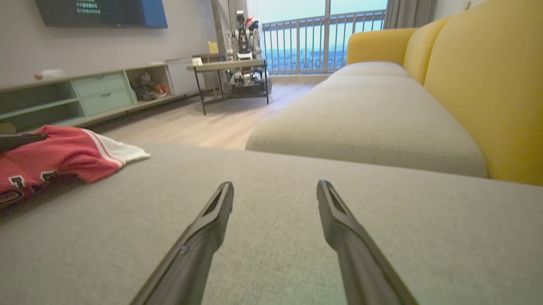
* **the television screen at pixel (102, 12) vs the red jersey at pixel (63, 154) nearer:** The red jersey
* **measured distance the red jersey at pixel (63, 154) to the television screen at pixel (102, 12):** 100.5 inches
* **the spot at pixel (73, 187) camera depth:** 11.5 inches
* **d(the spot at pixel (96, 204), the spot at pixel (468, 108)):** 33.4 inches
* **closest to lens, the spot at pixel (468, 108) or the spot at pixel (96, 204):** The spot at pixel (96, 204)
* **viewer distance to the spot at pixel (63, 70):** 69.4 inches
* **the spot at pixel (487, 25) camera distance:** 20.9 inches
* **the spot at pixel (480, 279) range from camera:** 5.3 inches
